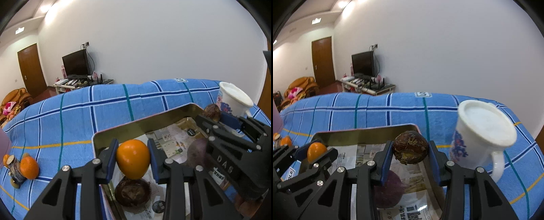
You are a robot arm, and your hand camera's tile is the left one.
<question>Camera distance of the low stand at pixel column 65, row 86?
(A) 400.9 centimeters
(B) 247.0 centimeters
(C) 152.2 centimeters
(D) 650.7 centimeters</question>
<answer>(C)</answer>
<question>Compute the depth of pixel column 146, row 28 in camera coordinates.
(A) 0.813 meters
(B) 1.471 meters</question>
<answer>(A)</answer>
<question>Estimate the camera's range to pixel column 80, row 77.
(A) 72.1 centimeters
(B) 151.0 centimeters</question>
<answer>(B)</answer>
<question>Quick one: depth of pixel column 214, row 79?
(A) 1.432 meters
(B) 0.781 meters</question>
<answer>(B)</answer>
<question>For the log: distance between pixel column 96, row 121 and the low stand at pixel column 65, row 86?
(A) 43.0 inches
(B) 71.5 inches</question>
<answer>(B)</answer>
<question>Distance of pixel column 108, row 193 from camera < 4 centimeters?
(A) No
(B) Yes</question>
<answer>(A)</answer>
